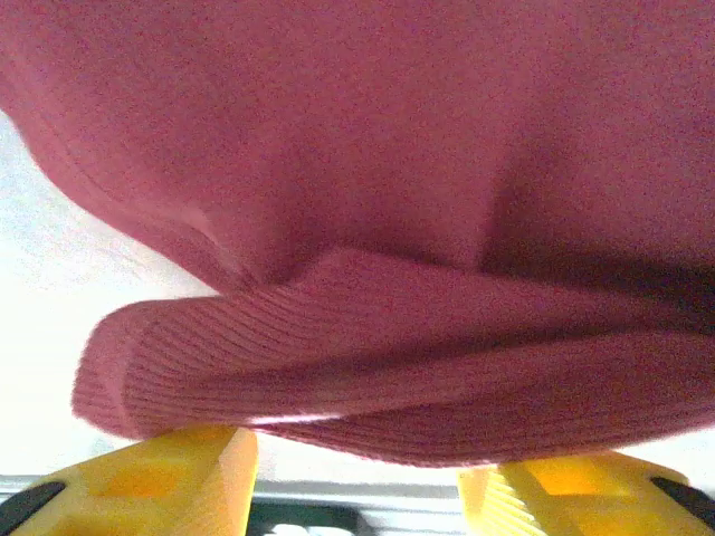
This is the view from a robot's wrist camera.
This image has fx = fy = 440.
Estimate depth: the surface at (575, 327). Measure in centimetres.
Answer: 8.4 centimetres
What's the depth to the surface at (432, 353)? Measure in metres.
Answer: 0.084 metres
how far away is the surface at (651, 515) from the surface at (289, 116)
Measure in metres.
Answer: 0.079 metres
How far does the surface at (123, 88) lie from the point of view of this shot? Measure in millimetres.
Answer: 75 millimetres
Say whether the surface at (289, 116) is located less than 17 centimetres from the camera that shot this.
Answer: yes
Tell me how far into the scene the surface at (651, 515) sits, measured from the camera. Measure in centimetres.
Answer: 5.6 centimetres
